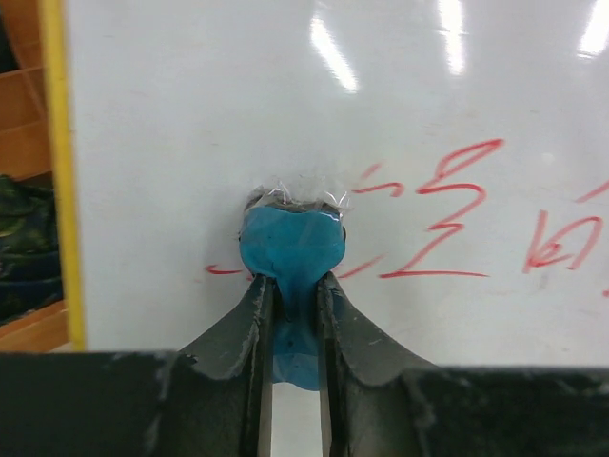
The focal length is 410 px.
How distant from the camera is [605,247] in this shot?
18.7cm

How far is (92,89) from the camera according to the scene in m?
0.109

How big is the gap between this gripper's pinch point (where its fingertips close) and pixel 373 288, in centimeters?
3.4

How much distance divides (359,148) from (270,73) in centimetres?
3.7

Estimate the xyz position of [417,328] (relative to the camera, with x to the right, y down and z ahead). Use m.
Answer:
(0.049, 0.044, 0.181)

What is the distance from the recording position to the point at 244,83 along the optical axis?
118mm

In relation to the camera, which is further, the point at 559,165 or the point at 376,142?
the point at 559,165

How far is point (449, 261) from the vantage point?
0.168 m

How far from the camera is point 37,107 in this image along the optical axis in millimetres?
292

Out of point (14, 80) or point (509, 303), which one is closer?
point (509, 303)

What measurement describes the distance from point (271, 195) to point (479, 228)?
0.280ft

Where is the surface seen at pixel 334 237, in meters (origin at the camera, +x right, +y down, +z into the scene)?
(0.009, 0.003, 0.129)

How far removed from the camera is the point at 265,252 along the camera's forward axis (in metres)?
0.129

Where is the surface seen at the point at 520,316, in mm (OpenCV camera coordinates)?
(102, 41, 194)

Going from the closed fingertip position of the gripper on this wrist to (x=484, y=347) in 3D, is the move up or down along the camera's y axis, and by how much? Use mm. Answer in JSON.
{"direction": "down", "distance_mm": 38}

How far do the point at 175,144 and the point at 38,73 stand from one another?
0.740 ft

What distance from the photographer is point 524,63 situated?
13.6 centimetres

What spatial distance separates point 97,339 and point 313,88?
11.3 centimetres

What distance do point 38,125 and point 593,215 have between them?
0.354 meters

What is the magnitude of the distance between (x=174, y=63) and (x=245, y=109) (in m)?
0.023

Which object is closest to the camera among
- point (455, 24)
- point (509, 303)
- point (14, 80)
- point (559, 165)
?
point (455, 24)

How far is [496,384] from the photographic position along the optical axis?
33 mm

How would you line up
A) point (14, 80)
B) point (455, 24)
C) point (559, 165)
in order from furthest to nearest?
point (14, 80)
point (559, 165)
point (455, 24)

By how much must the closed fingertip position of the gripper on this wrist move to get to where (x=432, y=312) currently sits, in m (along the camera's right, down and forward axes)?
(0.058, 0.017, 0.030)

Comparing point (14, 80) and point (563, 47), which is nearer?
point (563, 47)

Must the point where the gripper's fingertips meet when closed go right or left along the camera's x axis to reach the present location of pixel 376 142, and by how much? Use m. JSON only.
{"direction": "right", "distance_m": 0.026}

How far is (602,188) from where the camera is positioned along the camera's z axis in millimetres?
170
